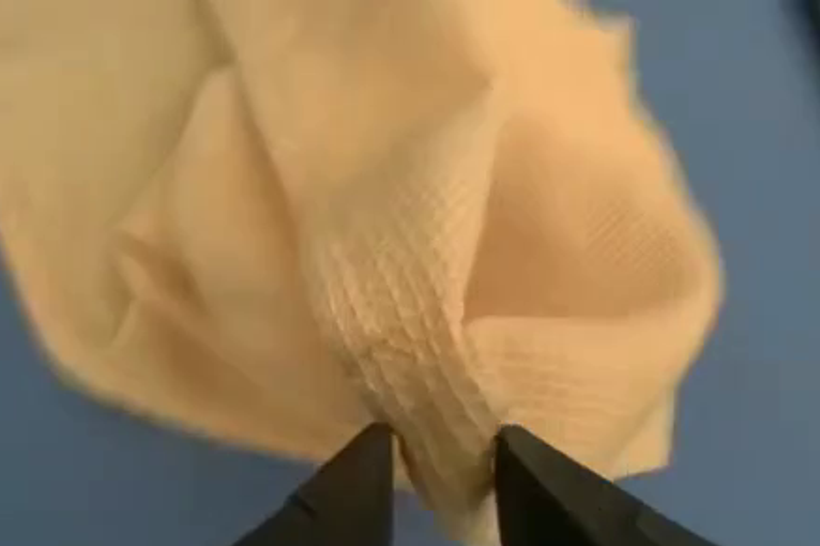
How far is the cloth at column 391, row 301 from the tool's pointing line, up or down, in the wrist camera image? [millimeters]
=> 22 millimeters up.
I need the approach-axis distance from the fingertips to the cloth. [millimeters]
=> 15 millimeters.
What is the lateral distance, with direction, from the gripper tips to the cloth? [millimeters]
=> 11 millimeters left.
